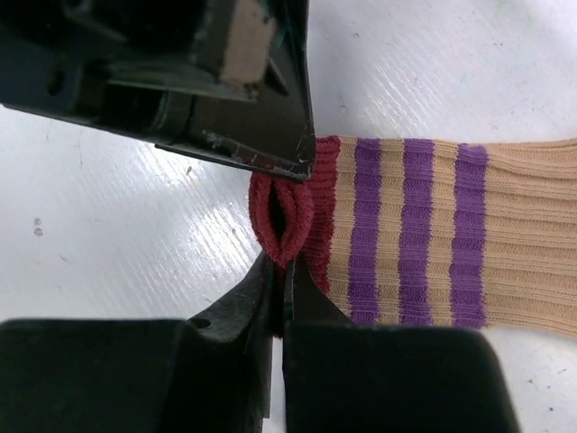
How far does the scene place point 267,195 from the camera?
0.132 metres

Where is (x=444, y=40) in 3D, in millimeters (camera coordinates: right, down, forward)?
(65, -76, 153)

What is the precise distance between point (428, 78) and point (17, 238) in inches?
8.34

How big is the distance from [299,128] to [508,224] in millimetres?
93

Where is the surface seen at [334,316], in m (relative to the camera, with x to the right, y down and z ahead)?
(0.009, 0.023, 0.081)

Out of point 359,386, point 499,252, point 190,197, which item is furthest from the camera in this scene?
point 190,197

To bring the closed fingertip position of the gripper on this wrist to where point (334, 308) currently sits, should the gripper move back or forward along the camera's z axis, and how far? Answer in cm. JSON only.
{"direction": "back", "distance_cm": 6.3}

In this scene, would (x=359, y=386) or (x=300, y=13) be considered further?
(x=300, y=13)

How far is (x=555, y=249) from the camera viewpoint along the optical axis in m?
0.138

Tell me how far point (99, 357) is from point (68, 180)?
173mm

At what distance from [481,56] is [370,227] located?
0.089 meters

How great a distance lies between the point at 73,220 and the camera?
0.173m

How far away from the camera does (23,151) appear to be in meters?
0.178

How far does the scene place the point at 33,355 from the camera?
32 millimetres

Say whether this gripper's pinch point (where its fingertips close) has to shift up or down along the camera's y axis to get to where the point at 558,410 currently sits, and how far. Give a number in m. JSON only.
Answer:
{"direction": "down", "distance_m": 0.060}

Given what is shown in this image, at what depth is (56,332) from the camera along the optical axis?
0.033 m

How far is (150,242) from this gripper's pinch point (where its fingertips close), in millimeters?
66

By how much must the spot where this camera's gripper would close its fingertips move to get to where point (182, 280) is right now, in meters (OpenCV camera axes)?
(-0.047, 0.012, 0.014)

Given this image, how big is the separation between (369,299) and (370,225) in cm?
3.0

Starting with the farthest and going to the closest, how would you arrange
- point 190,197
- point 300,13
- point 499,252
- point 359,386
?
point 190,197
point 499,252
point 300,13
point 359,386

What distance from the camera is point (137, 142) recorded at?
16.9 cm

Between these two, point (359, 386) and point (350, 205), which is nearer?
point (359, 386)

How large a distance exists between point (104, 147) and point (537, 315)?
206mm

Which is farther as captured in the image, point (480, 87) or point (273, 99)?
point (480, 87)

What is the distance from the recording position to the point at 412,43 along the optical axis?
0.508 ft

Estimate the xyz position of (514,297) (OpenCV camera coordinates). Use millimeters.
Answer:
(87, 33, 139)

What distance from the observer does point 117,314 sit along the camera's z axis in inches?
6.57
